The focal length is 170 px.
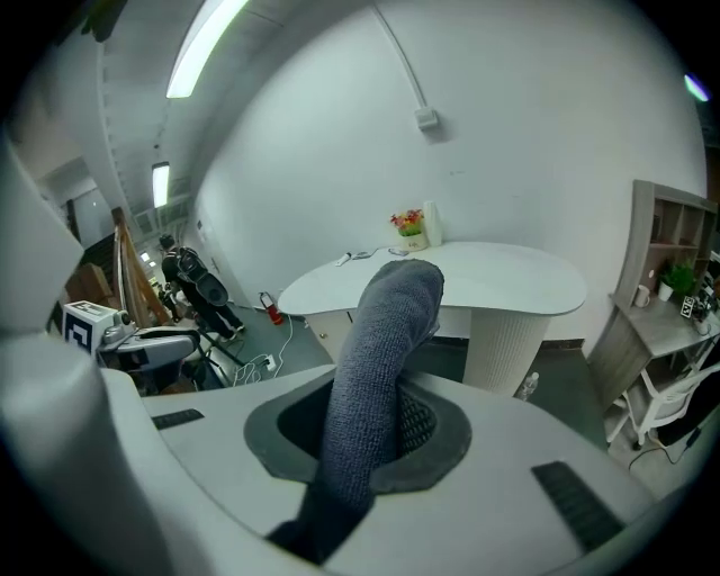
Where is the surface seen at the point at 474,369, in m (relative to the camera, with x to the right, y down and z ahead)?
(0.509, 0.379, 0.640)

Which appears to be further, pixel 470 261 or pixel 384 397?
pixel 470 261

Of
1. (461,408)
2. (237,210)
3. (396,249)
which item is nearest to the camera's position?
(461,408)

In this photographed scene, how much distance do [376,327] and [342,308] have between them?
45.0cm

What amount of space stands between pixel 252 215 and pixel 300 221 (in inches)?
27.87

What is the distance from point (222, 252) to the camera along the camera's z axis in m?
2.315

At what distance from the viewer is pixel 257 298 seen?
2410 millimetres

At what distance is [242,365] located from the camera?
4.940 ft

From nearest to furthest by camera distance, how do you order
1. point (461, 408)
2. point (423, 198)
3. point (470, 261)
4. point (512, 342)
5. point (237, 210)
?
point (461, 408) → point (512, 342) → point (470, 261) → point (423, 198) → point (237, 210)

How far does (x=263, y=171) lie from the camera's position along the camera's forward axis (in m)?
1.091

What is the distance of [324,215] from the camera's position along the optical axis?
105.7cm

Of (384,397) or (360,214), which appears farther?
(360,214)

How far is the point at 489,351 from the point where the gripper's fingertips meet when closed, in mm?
662

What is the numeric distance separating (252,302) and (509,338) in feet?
10.515

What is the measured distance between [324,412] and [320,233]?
1.198 m

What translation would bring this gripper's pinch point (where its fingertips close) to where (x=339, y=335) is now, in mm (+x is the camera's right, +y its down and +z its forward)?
(-90, 161, 601)

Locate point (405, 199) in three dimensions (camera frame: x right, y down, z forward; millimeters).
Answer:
(220, -432, 783)

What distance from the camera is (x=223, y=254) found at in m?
2.330

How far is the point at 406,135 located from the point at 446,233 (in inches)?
19.83

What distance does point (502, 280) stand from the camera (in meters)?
0.402

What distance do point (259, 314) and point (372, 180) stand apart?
106.43 inches

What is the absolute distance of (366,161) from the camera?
75.9 centimetres

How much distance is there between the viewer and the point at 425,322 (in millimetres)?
102

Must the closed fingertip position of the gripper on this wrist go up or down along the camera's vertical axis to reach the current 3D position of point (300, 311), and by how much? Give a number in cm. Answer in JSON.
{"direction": "down", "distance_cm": 3.9}

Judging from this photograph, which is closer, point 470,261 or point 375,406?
point 375,406

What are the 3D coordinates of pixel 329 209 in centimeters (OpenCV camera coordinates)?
(-20.8, -48.6, 101.9)

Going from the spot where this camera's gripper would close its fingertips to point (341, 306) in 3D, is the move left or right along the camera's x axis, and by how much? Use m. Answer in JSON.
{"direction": "left", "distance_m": 0.058}
